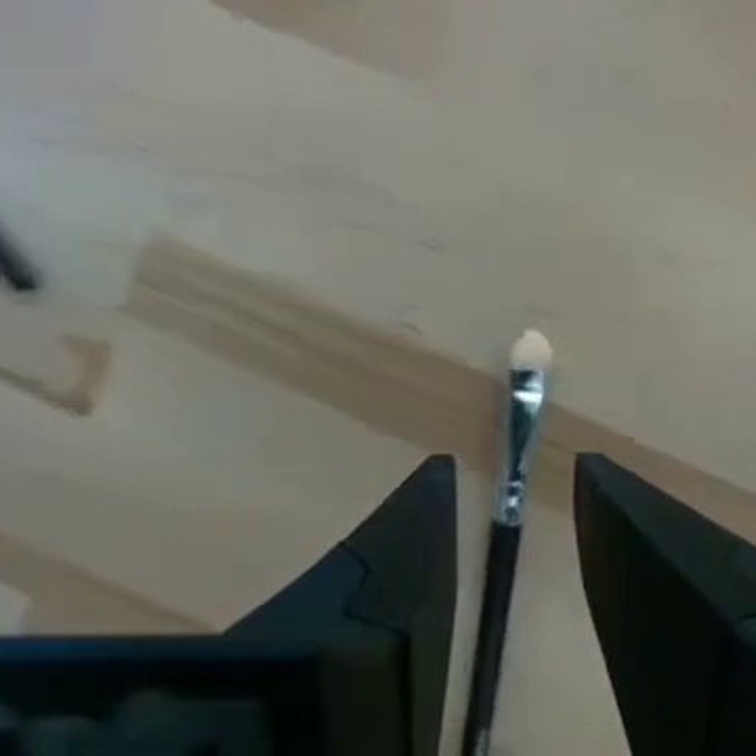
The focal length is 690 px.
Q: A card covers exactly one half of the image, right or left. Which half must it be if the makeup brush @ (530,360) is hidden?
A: right
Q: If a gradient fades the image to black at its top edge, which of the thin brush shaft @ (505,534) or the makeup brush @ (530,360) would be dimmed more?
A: the makeup brush
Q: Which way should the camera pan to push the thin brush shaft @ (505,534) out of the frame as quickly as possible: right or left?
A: left
